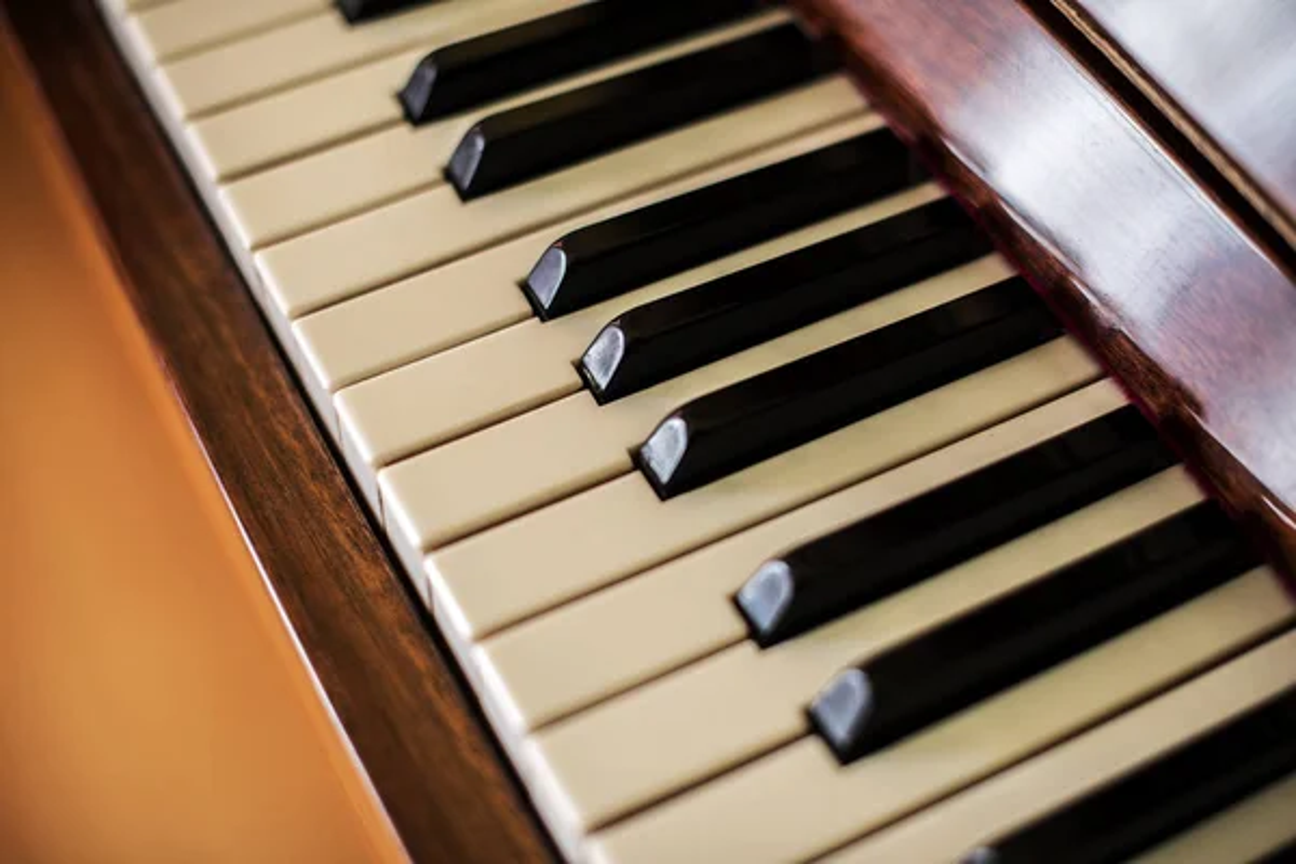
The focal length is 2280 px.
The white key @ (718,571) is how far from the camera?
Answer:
46.8cm
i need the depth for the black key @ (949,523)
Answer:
47.1cm
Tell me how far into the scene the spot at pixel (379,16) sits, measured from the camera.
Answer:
56.3cm
